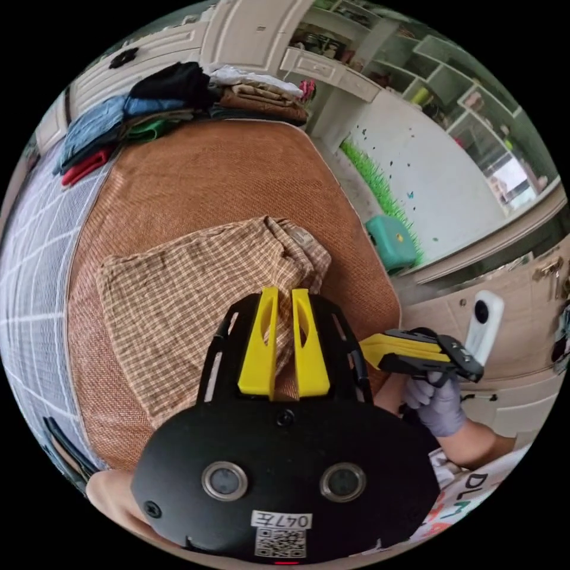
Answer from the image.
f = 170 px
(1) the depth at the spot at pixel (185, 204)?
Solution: 39.8 centimeters
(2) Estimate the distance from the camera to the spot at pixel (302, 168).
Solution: 57.7 centimeters
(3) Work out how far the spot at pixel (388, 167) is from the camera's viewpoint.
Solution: 136.1 centimeters
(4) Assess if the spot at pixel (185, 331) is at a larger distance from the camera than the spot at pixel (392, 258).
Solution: no
